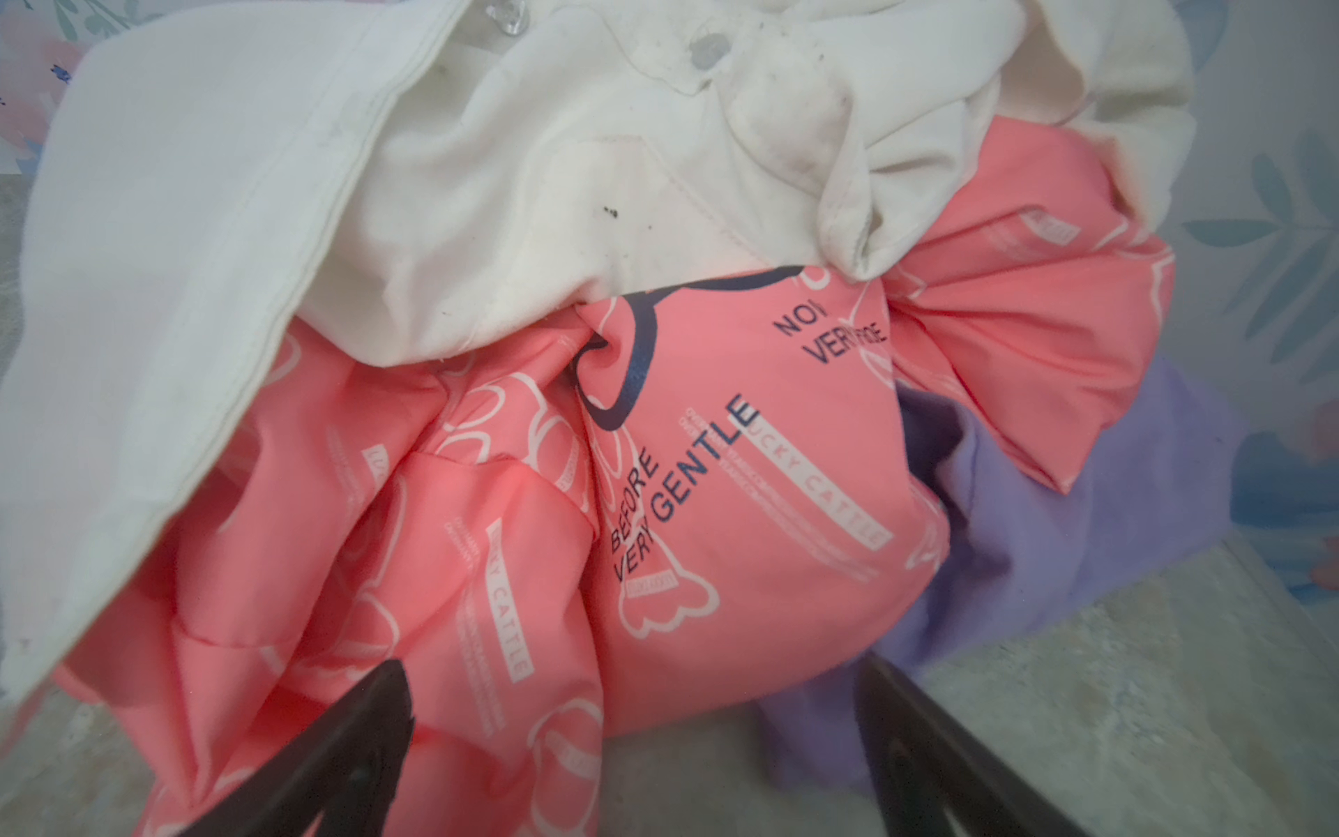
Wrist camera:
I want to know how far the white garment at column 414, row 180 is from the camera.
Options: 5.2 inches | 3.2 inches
5.2 inches
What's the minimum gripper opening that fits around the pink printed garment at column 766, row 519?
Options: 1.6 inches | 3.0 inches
3.0 inches
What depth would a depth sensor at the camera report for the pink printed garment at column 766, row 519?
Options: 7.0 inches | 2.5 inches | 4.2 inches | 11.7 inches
4.2 inches
